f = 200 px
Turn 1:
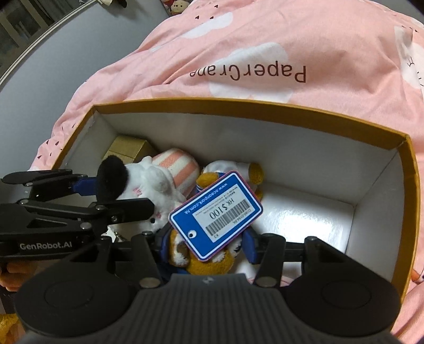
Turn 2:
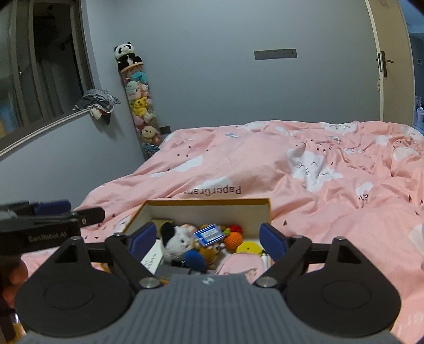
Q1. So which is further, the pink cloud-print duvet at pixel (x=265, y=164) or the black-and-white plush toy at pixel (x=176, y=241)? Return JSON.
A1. {"estimate": "pink cloud-print duvet"}

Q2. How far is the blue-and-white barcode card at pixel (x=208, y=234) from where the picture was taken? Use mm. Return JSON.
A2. {"estimate_mm": 398}

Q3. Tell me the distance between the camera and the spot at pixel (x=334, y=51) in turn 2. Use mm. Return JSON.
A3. {"estimate_mm": 1312}

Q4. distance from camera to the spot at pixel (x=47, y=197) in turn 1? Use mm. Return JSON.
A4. {"estimate_mm": 138}

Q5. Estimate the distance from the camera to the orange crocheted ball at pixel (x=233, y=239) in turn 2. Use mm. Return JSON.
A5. {"estimate_mm": 416}

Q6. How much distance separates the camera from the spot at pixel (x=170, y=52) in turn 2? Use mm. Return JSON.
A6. {"estimate_mm": 1745}

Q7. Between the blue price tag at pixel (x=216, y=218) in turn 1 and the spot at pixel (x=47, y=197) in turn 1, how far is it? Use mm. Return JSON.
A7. {"estimate_mm": 154}

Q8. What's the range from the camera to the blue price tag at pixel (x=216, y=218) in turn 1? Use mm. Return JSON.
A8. {"estimate_mm": 118}

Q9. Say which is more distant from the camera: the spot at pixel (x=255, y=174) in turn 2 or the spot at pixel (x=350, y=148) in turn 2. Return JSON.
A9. {"estimate": "spot at pixel (x=350, y=148) in turn 2"}

